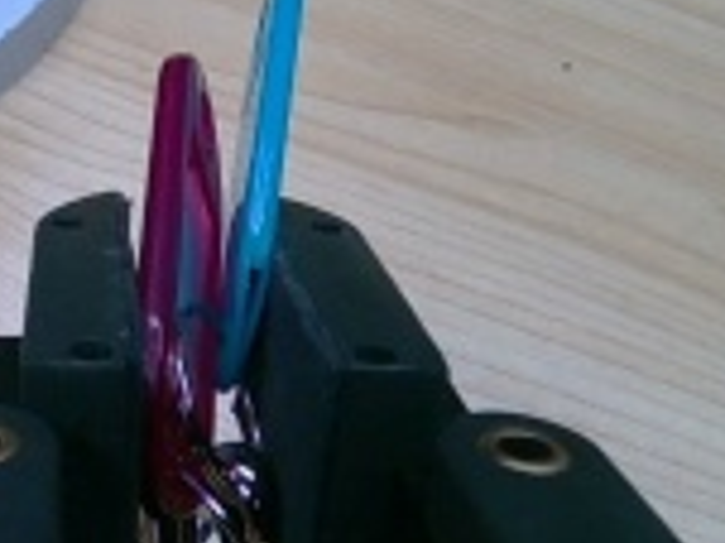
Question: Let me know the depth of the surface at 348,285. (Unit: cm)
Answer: Around 9.1 cm

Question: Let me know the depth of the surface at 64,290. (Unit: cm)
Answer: Around 8.6 cm

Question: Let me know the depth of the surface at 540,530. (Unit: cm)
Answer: Around 6.8 cm

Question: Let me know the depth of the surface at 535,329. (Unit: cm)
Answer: Around 21.7 cm

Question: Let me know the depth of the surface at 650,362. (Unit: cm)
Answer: Around 21.7 cm

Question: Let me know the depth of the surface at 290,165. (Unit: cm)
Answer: Around 22.7 cm

